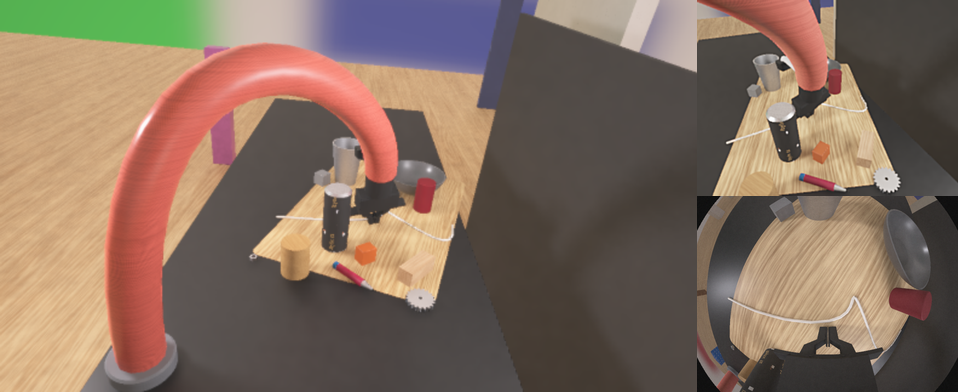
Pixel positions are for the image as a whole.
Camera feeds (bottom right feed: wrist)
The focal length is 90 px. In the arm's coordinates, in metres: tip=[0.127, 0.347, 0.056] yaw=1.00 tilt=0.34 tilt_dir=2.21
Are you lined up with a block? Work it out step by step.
Block: pixel (782, 208)
Going straight down, the gripper lands at: (827, 328)
Offset right in the picture ≈ -0.064 m
Offset up in the picture ≈ 0.189 m
Picture right, in the arm's axes = (cos(yaw), sin(yaw)) = (cos(1.00), sin(1.00)) = (0.540, 0.841)
Picture up, in the arm's axes = (-sin(yaw), cos(yaw)) = (-0.841, 0.540)
Move = offset right × picture right + offset up × picture up = -0.064 × (0.540, 0.841) + 0.189 × (-0.841, 0.540) = (-0.194, 0.048) m
New position = tip + move = (0.127, 0.347) + (-0.194, 0.048) = (-0.067, 0.395) m
Distance to move = √((-0.194)² + 0.048²) = 0.200 m
Lined up (within 0.02 m)? 0.200 ≥ 0.02, so no
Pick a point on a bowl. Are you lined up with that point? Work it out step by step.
Bowl: pixel (906, 249)
Going straight down, the gripper lands at: (827, 328)
Offset right in the picture ≈ 0.187 m
Offset up in the picture ≈ 0.150 m
Picture right, in the arm's axes = (cos(yaw), sin(yaw)) = (cos(1.00), sin(1.00)) = (0.540, 0.841)
Picture up, in the arm's axes = (-sin(yaw), cos(yaw)) = (-0.841, 0.540)
Move = offset right × picture right + offset up × picture up = 0.187 × (0.540, 0.841) + 0.150 × (-0.841, 0.540) = (-0.025, 0.238) m
New position = tip + move = (0.127, 0.347) + (-0.025, 0.238) = (0.102, 0.585) m
Distance to move = √((-0.025)² + 0.238²) = 0.239 m
Lined up (within 0.02 m)? 0.239 ≥ 0.02, so no
